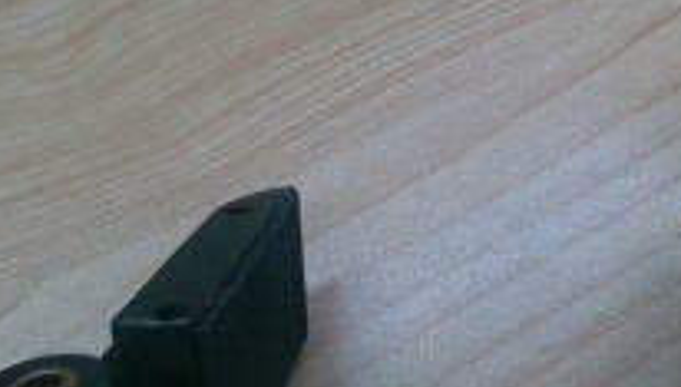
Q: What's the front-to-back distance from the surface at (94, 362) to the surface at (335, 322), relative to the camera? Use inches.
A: 1.5 inches
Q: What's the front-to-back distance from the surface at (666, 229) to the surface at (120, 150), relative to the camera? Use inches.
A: 0.8 inches
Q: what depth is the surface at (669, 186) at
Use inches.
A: 4.4 inches
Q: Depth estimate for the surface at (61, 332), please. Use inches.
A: 4.5 inches
